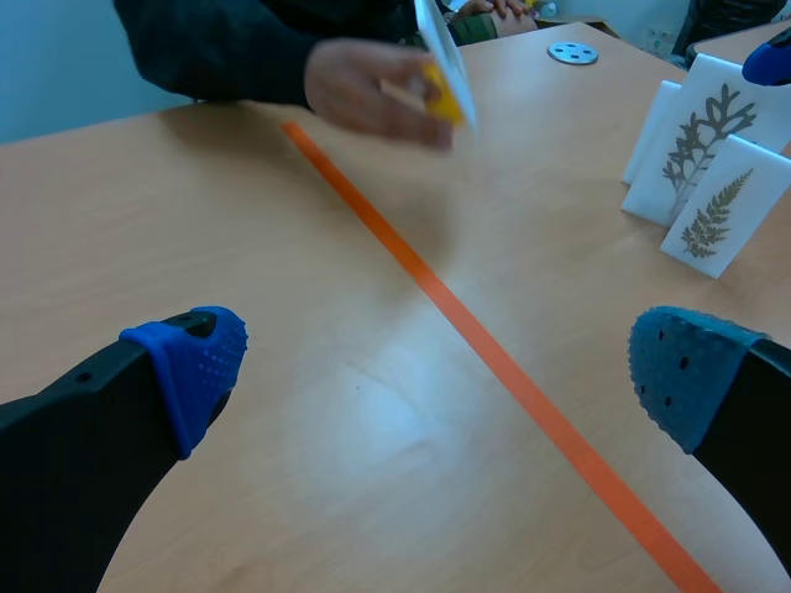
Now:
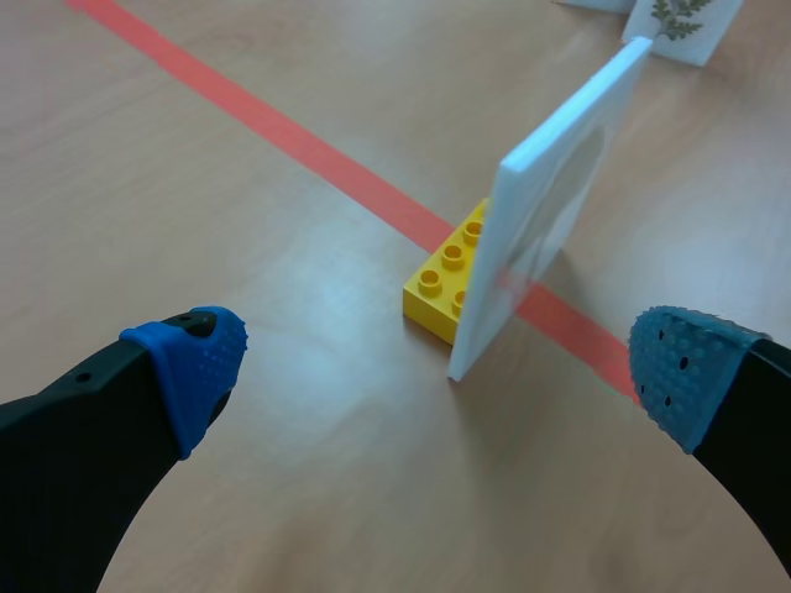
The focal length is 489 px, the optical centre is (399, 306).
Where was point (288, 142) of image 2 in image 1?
[420, 274]
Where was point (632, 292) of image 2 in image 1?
[612, 419]
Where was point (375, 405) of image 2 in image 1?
[436, 443]
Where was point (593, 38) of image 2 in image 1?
[641, 241]
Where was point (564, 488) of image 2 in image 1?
[534, 519]
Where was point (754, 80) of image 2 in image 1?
[752, 296]
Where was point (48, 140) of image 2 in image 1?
[284, 243]
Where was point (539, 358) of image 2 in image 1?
[540, 443]
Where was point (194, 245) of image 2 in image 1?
[354, 325]
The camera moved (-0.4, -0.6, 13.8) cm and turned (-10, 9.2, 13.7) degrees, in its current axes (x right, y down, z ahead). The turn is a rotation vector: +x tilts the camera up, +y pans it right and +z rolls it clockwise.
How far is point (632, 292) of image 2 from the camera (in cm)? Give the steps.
In image 1: (612, 419)
Lens distortion: small
Corrected for the turn = (612, 419) rotated by (10, -9.2, -13.7) degrees = (531, 288)
Parallax in x = 531 - 632 = -101 px
Pixels from centre = 531 - 399 = 132 px
Depth = (focal length * move right - pixels from centre * move ahead) / parallax = (489 * (-0.4) - 132 * 13.8) / (-101) = (-195.6 - 1821.6) / (-101) = -2017.2 / (-101) = 20.0 cm
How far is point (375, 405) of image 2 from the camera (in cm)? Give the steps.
In image 1: (436, 443)
Lens distortion: small
Corrected for the turn = (436, 443) rotated by (10, -9.2, -13.7) degrees = (378, 352)
Parallax in y = 352 - 405 = -53 px
Pixels from centre = 352 - 306 = 46 px
Depth = (focal length * move down - pixels from centre * move ahead) / parallax = (489 * (-0.6) - 46 * 13.8) / (-53) = (-293.4 - 634.8) / (-53) = -928.2 / (-53) = 17.5 cm
